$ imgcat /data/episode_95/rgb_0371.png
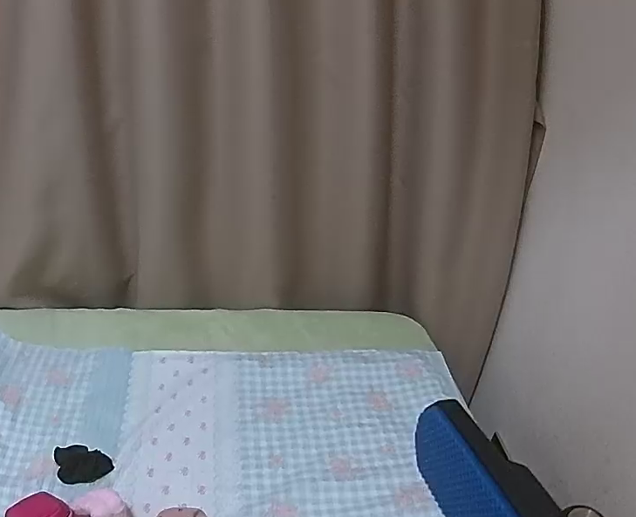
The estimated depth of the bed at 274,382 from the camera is 82.4 centimeters.
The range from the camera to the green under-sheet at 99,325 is 90.1 centimeters.
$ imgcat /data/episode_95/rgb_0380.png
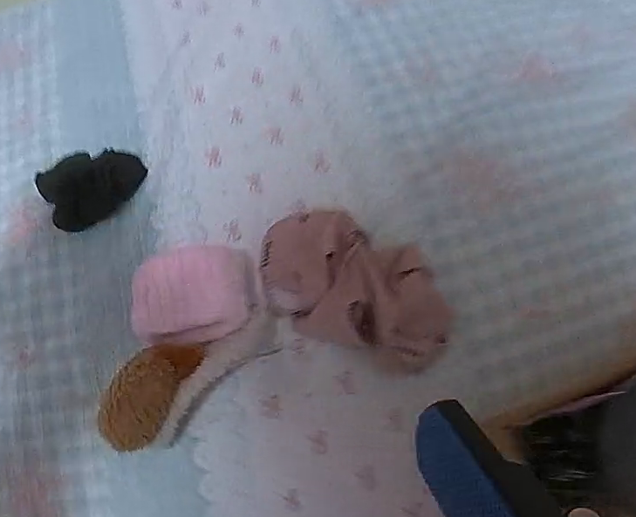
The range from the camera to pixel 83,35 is 41.8 centimeters.
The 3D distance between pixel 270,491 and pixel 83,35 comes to 40.1 centimeters.
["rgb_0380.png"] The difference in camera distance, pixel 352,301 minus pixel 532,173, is -5.2 centimeters.
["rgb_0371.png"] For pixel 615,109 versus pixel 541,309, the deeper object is pixel 541,309.
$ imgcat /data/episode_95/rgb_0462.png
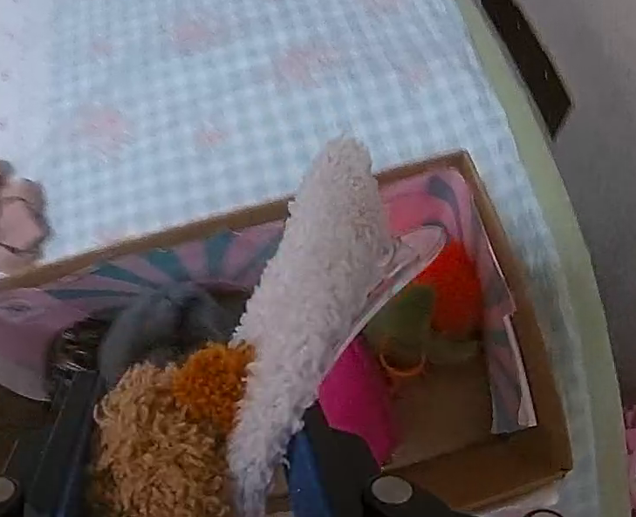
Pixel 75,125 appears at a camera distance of 39.7 centimeters.
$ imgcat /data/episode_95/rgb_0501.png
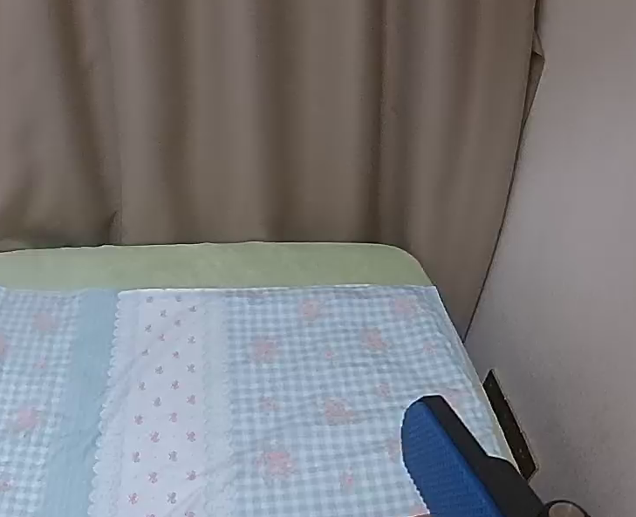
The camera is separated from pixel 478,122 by 88.2 centimeters.
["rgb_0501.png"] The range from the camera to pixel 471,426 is 68.6 centimeters.
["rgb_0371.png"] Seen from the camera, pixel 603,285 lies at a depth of 72.9 centimeters.
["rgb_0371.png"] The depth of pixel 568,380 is 79.7 centimeters.
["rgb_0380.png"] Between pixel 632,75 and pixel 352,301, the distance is 31.5 centimeters.
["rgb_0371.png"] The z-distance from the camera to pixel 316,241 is 100.0 centimeters.
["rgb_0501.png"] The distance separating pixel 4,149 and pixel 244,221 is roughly 45.2 centimeters.
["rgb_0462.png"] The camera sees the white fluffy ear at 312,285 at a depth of 11.4 centimeters.
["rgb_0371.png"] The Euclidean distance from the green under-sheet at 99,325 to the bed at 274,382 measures 33.7 centimeters.
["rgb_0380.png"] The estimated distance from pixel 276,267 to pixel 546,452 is 19.5 centimeters.
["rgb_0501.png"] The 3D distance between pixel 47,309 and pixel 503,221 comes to 82.0 centimeters.
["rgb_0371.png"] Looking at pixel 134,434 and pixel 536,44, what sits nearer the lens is pixel 134,434.
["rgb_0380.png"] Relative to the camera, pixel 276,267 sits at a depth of 32.8 centimeters.
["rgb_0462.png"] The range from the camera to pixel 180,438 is 9.6 centimeters.
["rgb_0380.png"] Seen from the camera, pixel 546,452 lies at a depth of 26.9 centimeters.
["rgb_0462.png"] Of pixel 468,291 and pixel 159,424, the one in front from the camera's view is pixel 159,424.
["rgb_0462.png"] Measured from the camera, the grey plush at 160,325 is 27.6 centimeters away.
